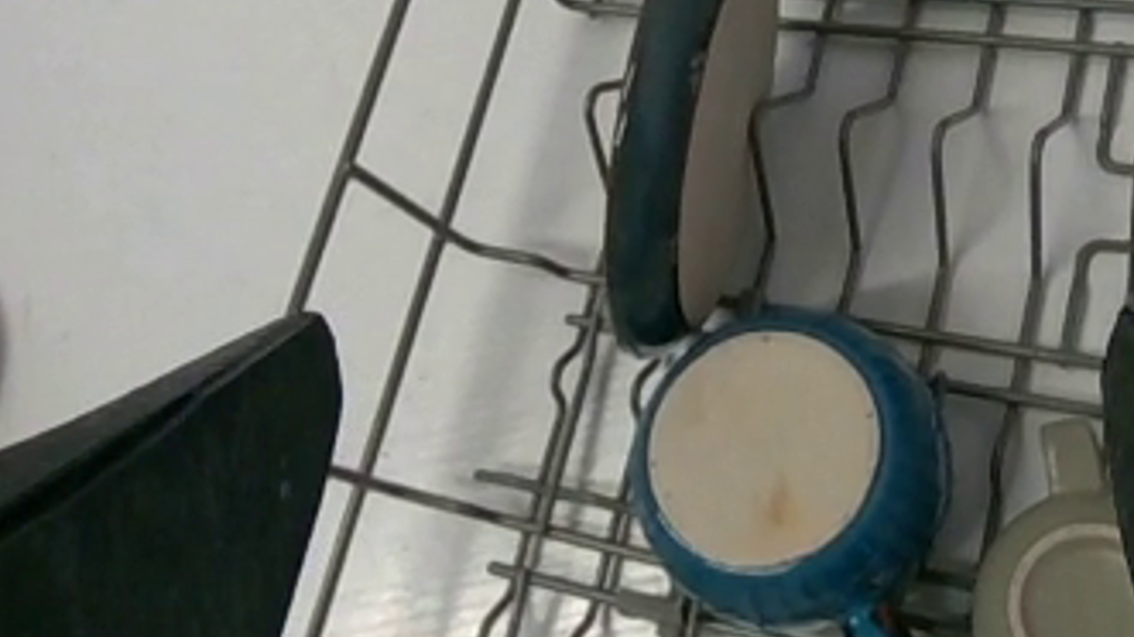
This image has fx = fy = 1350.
Answer: to be horizontally centred in the photo, the blue cup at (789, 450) moves left.
Taking the blue cup as reference, the dish rack at (1012, 159) appears on the right side in the photo.
Vertical direction in the photo, the blue cup to the dish rack at (1012, 159): up.
